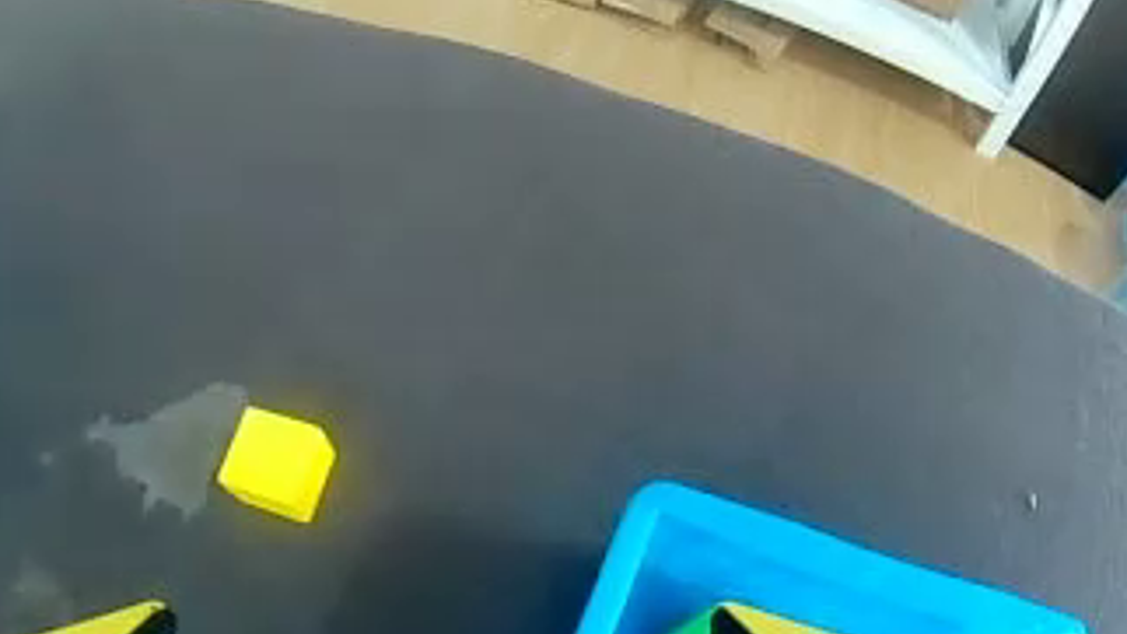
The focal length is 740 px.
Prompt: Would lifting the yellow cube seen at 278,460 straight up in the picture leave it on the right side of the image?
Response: no

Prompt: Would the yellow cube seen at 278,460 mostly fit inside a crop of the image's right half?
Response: no

